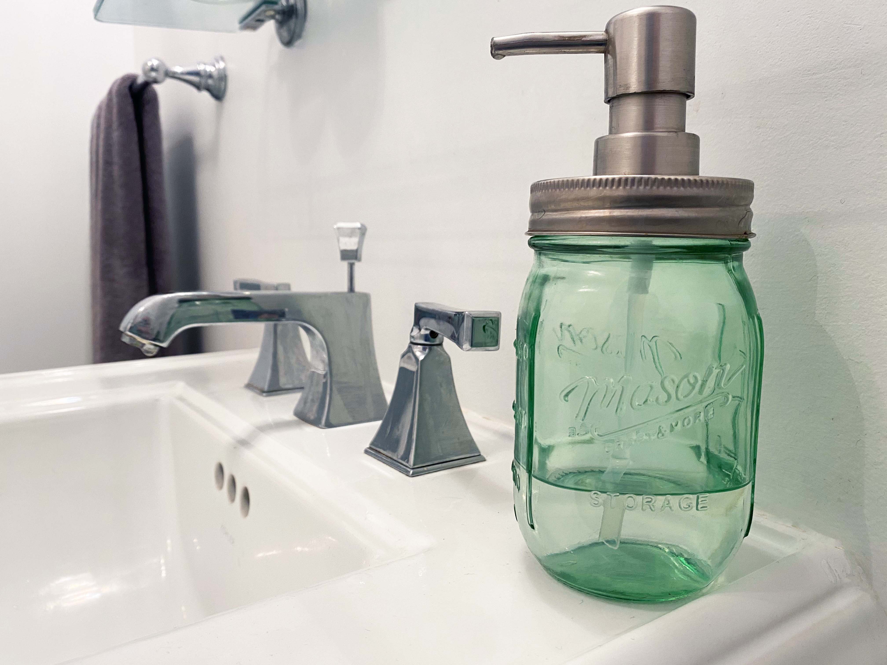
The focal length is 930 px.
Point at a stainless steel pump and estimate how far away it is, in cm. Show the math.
Pixel: (638, 137)
Edge pixels: (611, 19), (661, 235)
Span in pixels = √((661 - 611)² + (235 - 19)²) = 222 px
Real span ≈ 7.1 cm
Distance from the camera = focal length · real span / span in pixels = 930 · 7.1 / 222 = 29.7 cm
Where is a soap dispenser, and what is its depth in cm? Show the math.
Pixel: (638, 339)
Edge pixels: (638, 11), (638, 600)
Span in pixels = 600 - 11 = 589 px
Real span ≈ 19.6 cm
Distance from the camera = focal length · real span / span in pixels = 930 · 19.6 / 589 = 30.9 cm
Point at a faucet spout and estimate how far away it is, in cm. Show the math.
Pixel: (325, 331)
Edge pixels: (136, 304), (378, 371)
Span in pixels = √((378 - 136)² + (371 - 304)²) = 251 px
Real span ≈ 13.6 cm
Distance from the camera = focal length · real span / span in pixels = 930 · 13.6 / 251 = 50.4 cm
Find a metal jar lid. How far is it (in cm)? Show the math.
Pixel: (642, 206)
Edge pixels: (530, 206), (750, 207)
Span in pixels = √((750 - 530)² + (207 - 206)²) = 220 px
Real span ≈ 6.7 cm
Distance from the camera = focal length · real span / span in pixels = 930 · 6.7 / 220 = 28.3 cm
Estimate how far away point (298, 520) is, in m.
0.413
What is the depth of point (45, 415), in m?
0.548
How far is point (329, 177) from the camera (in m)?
0.678
